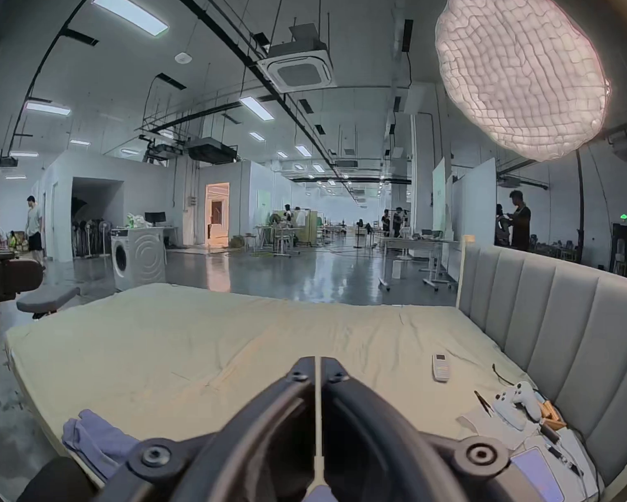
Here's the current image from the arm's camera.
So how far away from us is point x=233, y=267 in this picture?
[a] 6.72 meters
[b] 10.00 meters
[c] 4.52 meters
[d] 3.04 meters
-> c
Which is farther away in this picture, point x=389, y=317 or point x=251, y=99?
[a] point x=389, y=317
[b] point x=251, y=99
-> b
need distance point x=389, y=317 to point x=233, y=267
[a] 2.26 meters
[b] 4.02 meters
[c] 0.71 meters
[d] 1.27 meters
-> b
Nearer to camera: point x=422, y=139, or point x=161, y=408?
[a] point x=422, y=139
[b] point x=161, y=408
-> b
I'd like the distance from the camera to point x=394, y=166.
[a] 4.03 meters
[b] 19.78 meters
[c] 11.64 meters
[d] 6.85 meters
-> d
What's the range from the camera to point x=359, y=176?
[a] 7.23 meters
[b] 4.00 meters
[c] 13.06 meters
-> a
